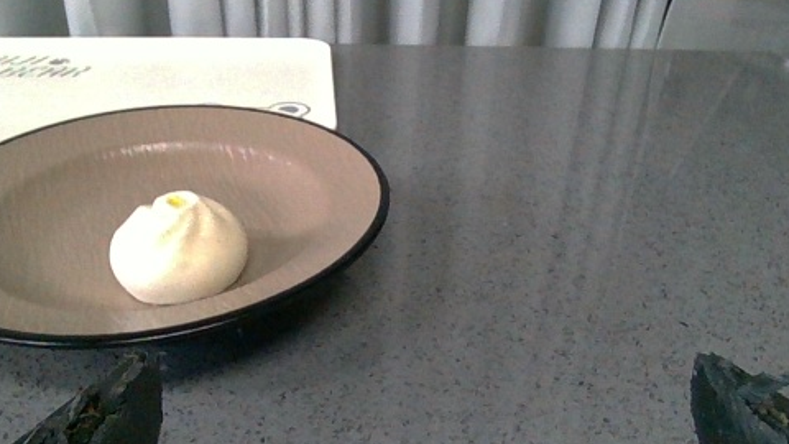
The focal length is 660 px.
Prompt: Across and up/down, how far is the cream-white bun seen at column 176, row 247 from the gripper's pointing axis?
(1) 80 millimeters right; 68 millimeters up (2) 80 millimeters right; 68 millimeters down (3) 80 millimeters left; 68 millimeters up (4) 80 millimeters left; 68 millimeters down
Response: 4

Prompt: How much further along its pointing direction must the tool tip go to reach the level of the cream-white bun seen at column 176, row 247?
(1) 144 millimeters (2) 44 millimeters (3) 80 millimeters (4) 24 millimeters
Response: 1

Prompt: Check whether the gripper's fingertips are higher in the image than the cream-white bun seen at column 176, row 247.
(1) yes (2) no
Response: 2

